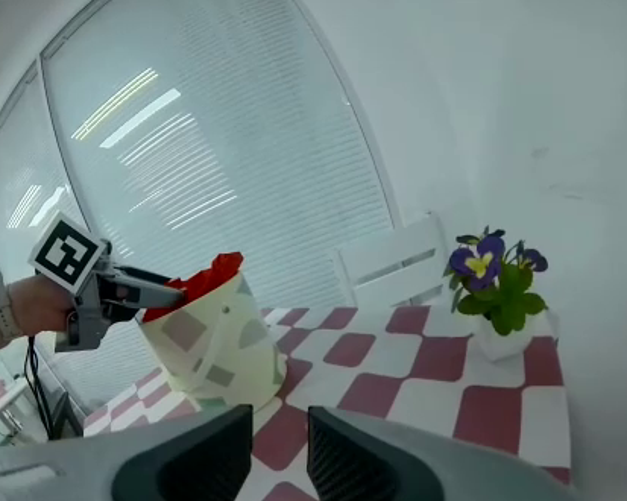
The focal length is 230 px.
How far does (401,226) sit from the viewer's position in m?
0.708

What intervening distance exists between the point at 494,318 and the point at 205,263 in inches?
31.46

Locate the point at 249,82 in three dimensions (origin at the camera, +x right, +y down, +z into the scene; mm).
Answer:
(-187, -553, 669)

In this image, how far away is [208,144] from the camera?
2.286 feet

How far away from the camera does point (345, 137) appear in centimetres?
71.2

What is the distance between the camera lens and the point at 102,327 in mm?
198

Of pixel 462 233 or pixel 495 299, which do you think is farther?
pixel 462 233

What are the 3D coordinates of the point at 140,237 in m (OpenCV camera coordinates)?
(-0.644, -0.072, 0.731)

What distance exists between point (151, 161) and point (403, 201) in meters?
0.858

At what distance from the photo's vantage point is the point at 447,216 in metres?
0.731

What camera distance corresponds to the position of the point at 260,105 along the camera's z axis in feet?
2.247

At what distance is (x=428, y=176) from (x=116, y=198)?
3.619 feet

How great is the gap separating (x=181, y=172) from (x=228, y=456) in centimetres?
84.1

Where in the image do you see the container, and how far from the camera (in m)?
[205, 340], 0.244 m

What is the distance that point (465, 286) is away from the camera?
0.215 metres

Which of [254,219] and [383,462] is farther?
[254,219]

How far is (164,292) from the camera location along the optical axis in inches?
9.52
